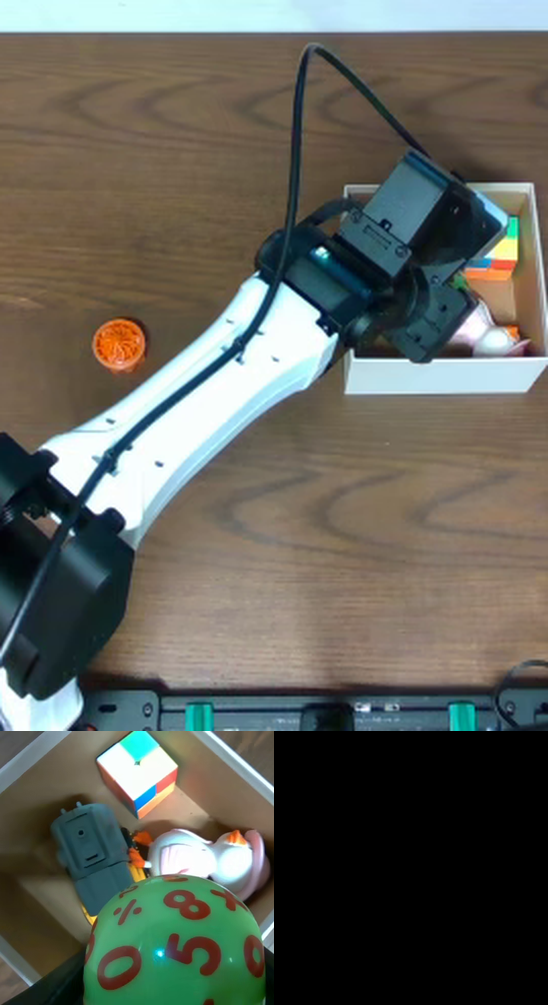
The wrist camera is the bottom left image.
up/down move to align with the grey toy truck seen at <89, 853> (tool frame) (cm; use signs: + is up) = 0.4
the green ball seen at <173, 944> offset from fingertips (cm; positive means right and up and forward) = [0.2, 2.6, -2.1]
wrist-cam fingertip alignment to the multicoloured puzzle cube seen at <137, 771> (cm; count right and up as positive) = [-2.7, 5.5]
required lateral move for the grey toy truck seen at <89, 853> = left
